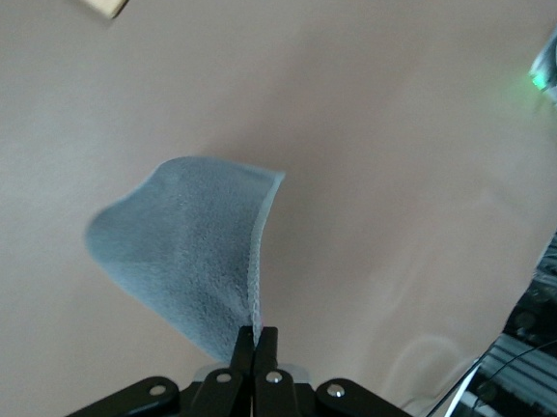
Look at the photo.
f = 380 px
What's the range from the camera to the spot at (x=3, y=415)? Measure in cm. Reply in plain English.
Measured from the camera, the spot at (x=3, y=415) is 48.4 cm away.
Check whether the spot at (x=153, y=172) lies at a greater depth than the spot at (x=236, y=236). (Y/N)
Y
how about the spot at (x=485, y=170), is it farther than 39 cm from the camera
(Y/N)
Y
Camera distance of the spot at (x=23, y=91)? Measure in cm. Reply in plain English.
In camera coordinates, the spot at (x=23, y=91) has a depth of 45.7 cm.
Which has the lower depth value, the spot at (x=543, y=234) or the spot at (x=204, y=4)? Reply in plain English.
Checking the spot at (x=543, y=234) against the spot at (x=204, y=4), the one with less depth is the spot at (x=204, y=4).
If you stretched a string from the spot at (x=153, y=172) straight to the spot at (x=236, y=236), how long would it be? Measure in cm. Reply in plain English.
Taking depth into account, the spot at (x=153, y=172) and the spot at (x=236, y=236) are 34.4 cm apart.
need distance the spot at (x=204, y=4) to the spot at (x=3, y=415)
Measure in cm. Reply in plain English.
The distance from the spot at (x=204, y=4) to the spot at (x=3, y=415) is 60.6 cm.
